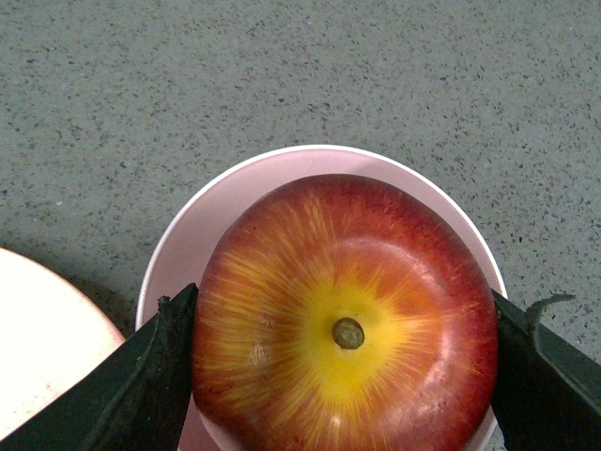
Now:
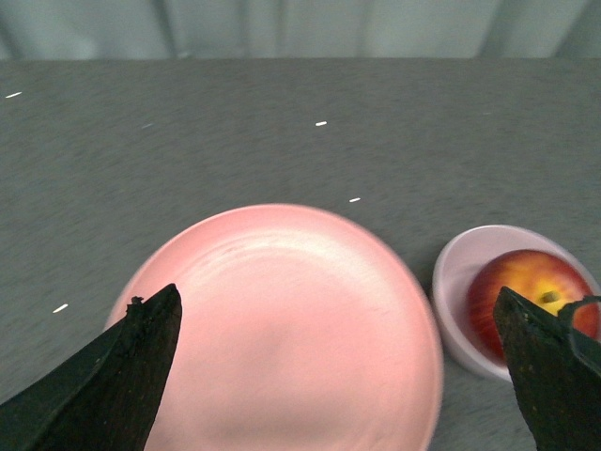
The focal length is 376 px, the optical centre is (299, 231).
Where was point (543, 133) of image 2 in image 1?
out of view
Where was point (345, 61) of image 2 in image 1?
out of view
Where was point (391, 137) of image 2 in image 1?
[109, 15]
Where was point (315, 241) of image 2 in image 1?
out of view
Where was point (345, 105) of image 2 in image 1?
out of view
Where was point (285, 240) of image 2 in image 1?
out of view
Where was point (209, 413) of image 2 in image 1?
out of view
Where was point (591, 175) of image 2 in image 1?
out of view
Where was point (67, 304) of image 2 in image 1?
out of view
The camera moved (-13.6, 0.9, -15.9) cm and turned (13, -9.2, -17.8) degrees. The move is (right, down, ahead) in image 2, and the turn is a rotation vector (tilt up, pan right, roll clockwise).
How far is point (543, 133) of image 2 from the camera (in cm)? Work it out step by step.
Same point in image 1: out of view, so can't triangulate
Depth ~ 42.8 cm
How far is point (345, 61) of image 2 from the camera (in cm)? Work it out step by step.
Same point in image 1: out of view, so can't triangulate
Depth ~ 47.7 cm
